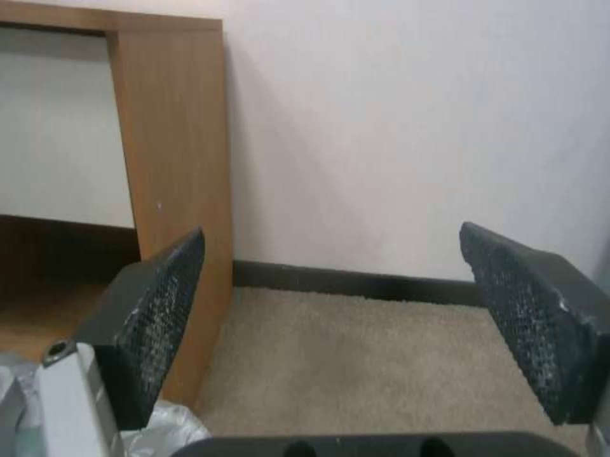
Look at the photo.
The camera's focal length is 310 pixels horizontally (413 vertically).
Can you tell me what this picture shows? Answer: A robot gripper's dark, textured fingers frame a bare carpeted floor and a plain pale wall, with a piece of brown wooden furniture and some crinkly clear plastic on the left.
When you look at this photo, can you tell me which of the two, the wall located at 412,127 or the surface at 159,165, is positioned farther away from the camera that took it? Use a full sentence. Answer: Between the surface at 159,165 and the wall located at 412,127, the one that lies farther from the camera is the wall located at 412,127.
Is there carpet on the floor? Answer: Yes, there is.
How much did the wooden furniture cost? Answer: I can't tell its price from the photo.
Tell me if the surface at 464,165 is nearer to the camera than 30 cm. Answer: no
